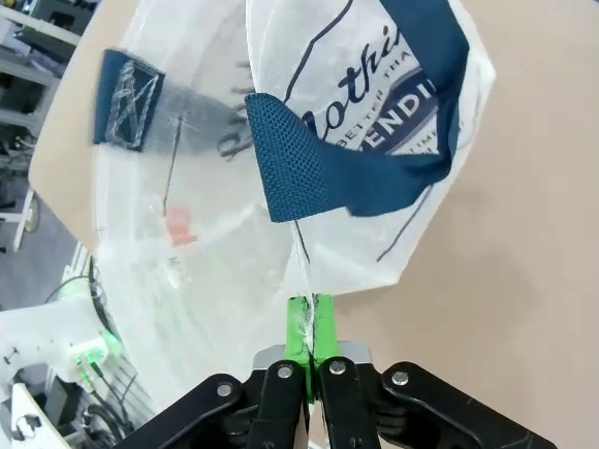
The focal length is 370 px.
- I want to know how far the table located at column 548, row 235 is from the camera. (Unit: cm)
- The table located at column 548, row 235 sits about 30.0cm away.
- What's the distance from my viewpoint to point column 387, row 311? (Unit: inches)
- Its depth is about 14.0in.
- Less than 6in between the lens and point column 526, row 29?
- no
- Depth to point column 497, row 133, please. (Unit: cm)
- That's 31.9cm.
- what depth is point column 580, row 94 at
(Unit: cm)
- 28.4cm from the camera.
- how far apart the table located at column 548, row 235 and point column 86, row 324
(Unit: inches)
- Best guess: 30.8in.
